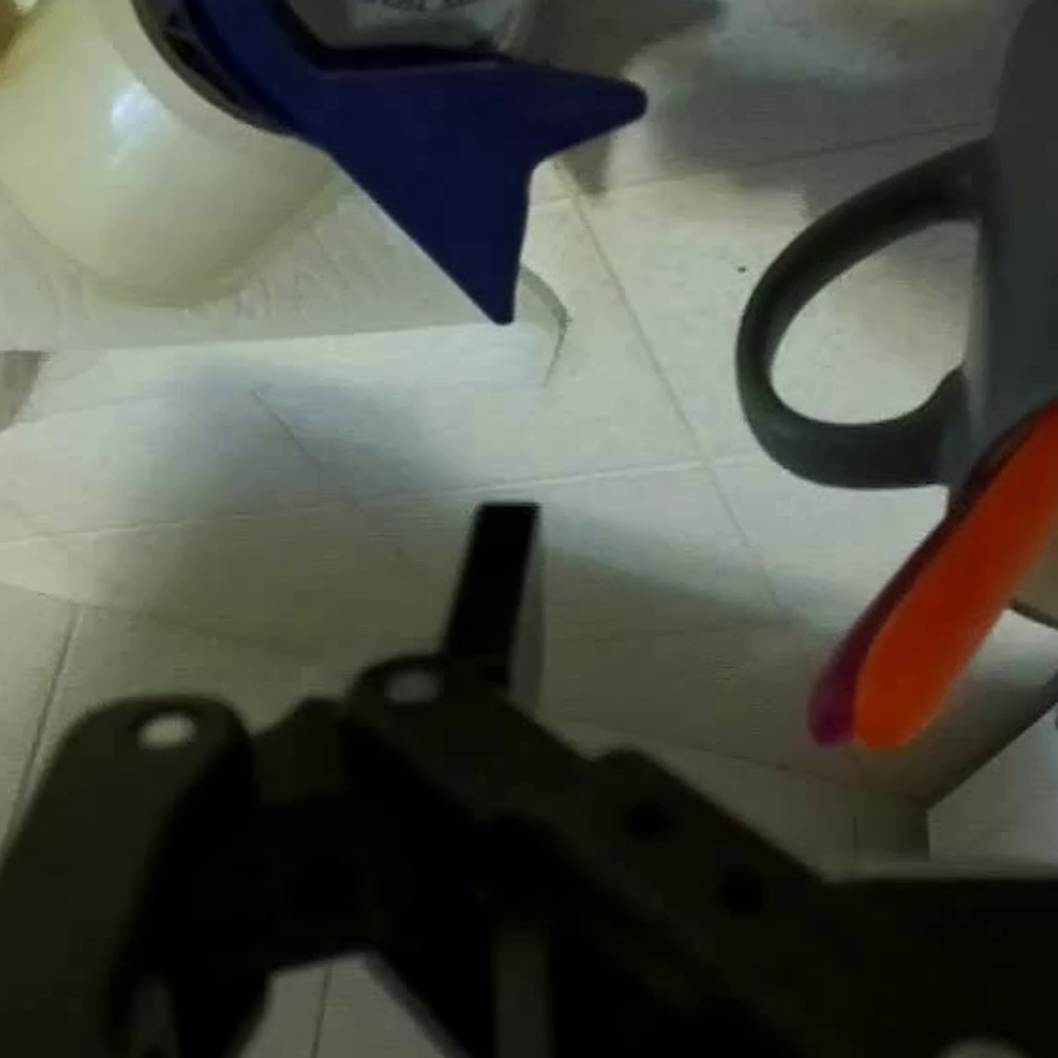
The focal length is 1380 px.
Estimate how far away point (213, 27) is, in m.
0.196
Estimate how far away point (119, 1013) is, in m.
0.081
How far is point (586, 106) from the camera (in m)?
0.202
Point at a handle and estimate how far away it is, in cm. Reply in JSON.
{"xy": [880, 454], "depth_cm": 21.6}
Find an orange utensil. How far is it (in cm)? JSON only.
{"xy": [972, 563], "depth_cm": 17.1}
